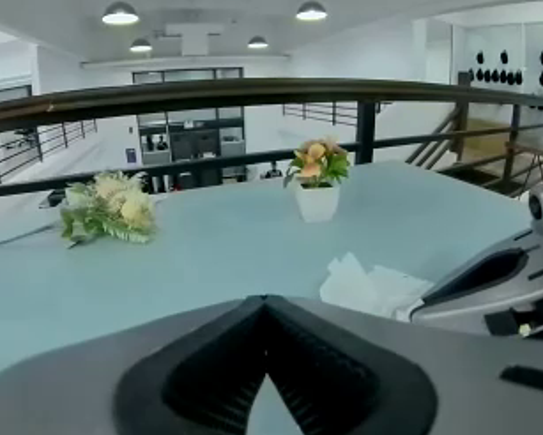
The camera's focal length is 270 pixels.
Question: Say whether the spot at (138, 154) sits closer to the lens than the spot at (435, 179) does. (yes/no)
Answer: no

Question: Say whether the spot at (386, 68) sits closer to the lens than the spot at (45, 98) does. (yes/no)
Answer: no

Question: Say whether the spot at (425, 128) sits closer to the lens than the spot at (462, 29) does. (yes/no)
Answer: yes

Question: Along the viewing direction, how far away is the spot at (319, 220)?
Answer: 0.47 m

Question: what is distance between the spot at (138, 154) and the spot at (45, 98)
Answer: 6.74 m

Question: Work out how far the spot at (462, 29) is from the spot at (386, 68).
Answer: 1.85 m

